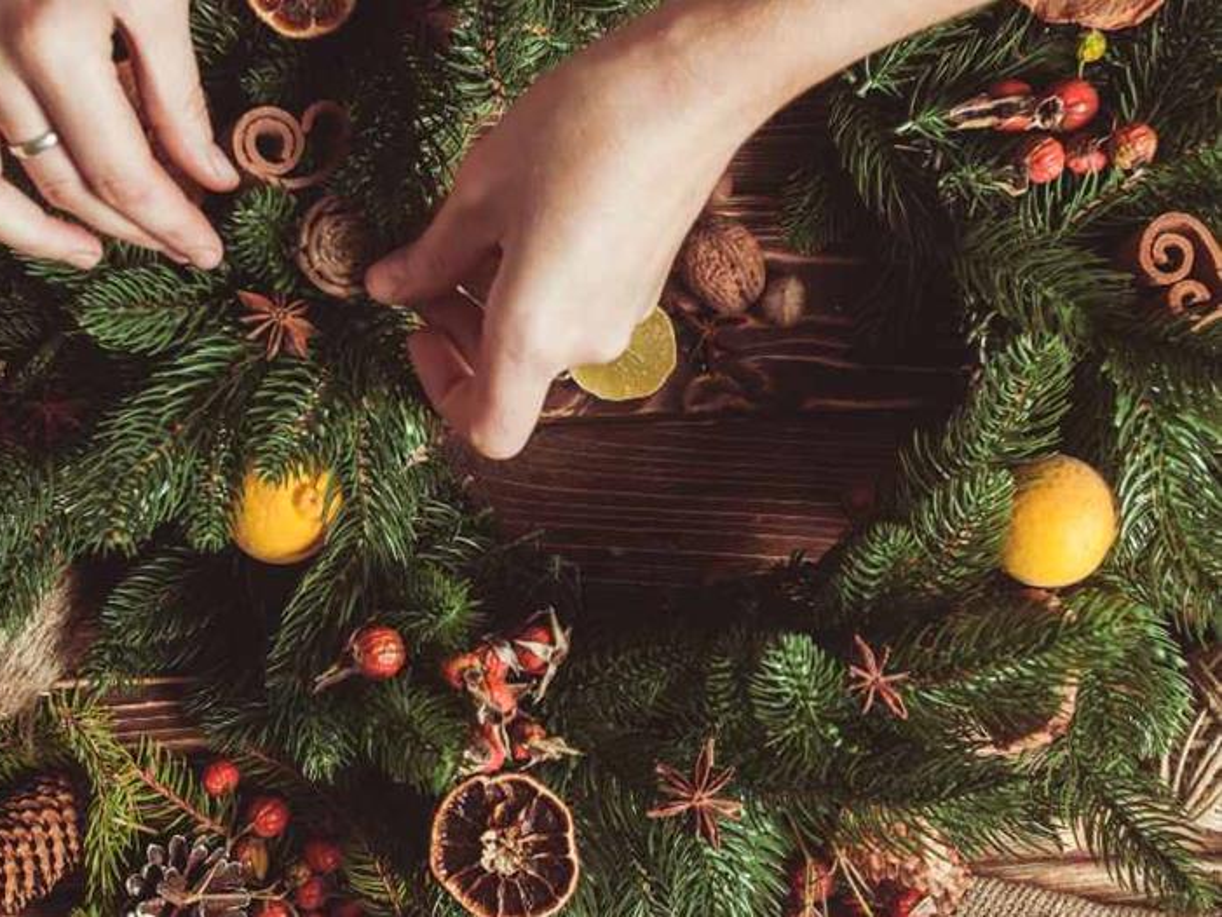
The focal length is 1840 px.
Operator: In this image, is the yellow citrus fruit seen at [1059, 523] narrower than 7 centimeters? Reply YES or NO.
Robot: YES
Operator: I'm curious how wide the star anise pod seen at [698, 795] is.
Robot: Maybe 3.5 centimeters.
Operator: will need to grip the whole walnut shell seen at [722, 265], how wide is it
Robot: Looks like 3.6 centimeters.
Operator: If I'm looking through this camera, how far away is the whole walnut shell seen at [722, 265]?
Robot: Estimated at 78.2 centimeters.
